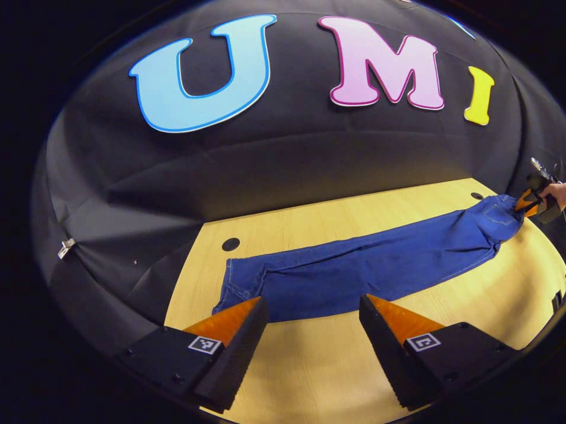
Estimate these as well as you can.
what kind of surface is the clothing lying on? It's on a light wood-look tabletop.
How far off is the jeans at (359, 265) from whoever took this picture? 34.0 cm.
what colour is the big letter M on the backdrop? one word pink
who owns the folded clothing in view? can't tell from the photo
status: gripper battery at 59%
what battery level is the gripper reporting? 59%
